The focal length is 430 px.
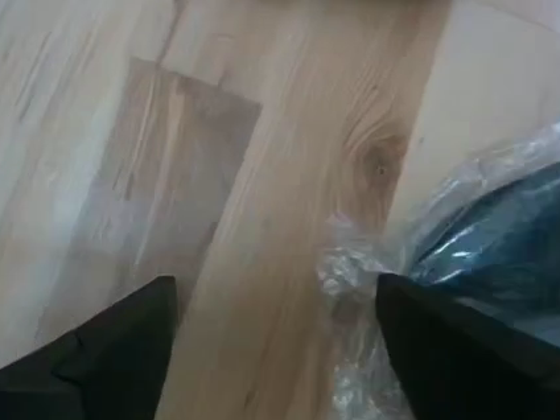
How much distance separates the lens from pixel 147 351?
0.264 ft

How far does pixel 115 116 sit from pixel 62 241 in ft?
0.130

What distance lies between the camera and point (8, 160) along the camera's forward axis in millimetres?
116

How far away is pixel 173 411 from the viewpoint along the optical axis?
0.374ft

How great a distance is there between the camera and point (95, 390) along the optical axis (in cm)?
5.9

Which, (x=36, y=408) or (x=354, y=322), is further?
(x=354, y=322)

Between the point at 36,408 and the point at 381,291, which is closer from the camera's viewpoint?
the point at 36,408

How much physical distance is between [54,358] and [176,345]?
58mm

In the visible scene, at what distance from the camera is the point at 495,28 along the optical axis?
0.153 m

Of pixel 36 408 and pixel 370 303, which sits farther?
pixel 370 303

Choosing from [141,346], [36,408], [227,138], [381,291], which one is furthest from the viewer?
[227,138]

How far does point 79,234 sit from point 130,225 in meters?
0.014

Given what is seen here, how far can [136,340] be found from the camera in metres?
0.074

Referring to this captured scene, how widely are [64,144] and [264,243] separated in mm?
66

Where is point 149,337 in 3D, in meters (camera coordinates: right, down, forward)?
(-0.025, 0.025, 0.081)

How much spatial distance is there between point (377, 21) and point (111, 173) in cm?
9.9

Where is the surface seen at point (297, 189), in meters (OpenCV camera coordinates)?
(0.005, -0.006, 0.131)

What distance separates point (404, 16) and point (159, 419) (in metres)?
0.146

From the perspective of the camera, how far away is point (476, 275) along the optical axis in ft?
0.395

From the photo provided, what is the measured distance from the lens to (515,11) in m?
0.156

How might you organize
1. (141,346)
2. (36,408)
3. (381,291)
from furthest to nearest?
(381,291), (141,346), (36,408)

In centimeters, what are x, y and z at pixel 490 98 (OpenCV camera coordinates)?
(6.9, -3.7, 14.6)

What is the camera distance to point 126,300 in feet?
0.283
